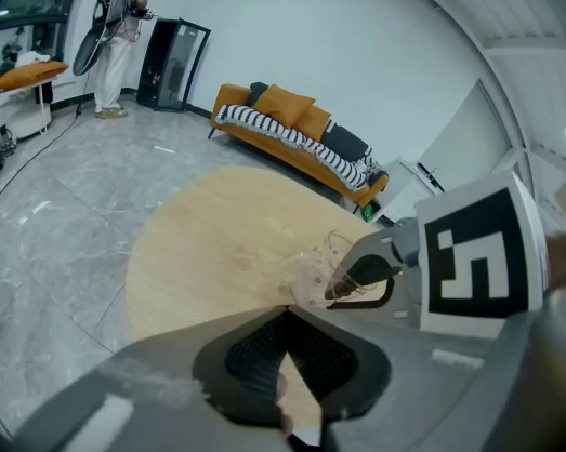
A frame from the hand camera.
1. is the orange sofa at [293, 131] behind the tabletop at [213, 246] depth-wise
yes
